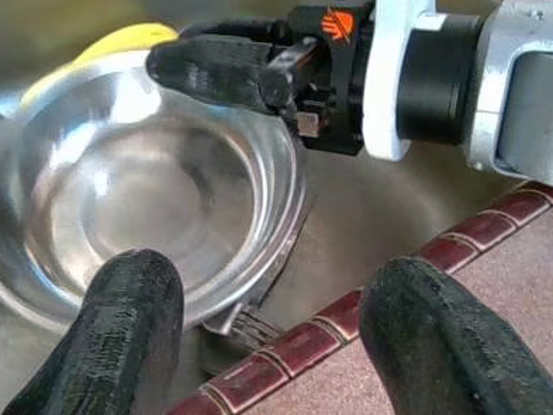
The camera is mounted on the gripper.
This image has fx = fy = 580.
please estimate depth for the spot at (311, 249)
Answer in m. Number only.
Answer: 0.363
depth from camera for the spot at (102, 360)
Answer in m. Number only.
Answer: 0.065
depth of the spot at (118, 308)
Answer in m. Number only.
Answer: 0.077
What depth does the camera see the bowl at (132, 204) at? Answer in m. Number only.
Answer: 0.264
Relative to the camera, is the spot at (109, 249) nearer than the spot at (417, 218)? True or false?
Answer: true
Of the spot at (102, 237) and the spot at (138, 289), which has the smaller depth?
Answer: spot at (138, 289)
I'd like to know the distance between the spot at (311, 249) and the bowl at (132, 204). Answer in m. Number only.
Answer: 0.137
